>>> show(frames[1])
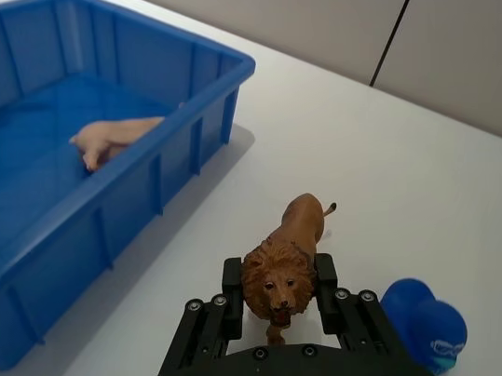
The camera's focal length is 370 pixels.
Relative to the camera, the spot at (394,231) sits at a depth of 269 mm.
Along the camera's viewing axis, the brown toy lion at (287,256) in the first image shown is 159 mm out.
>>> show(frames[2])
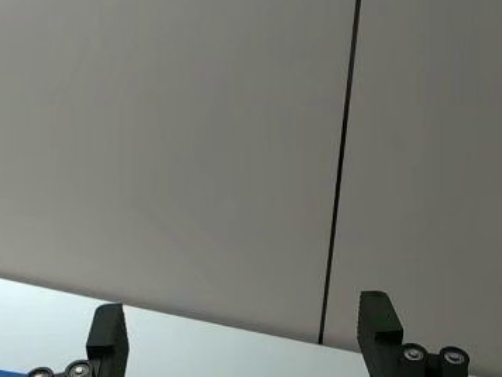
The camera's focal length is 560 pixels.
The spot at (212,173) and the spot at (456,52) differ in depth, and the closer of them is the spot at (456,52).
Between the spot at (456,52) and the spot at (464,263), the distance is 195 mm.
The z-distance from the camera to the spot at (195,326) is 602 mm.
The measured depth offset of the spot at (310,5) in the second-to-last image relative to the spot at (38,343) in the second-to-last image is 252 mm.
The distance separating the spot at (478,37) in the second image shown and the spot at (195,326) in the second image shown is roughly 394 mm.
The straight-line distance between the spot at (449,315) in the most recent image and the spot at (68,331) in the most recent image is 389 mm.
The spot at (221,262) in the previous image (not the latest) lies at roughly 224 mm from the camera.
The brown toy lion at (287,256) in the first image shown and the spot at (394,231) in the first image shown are 143 mm apart.
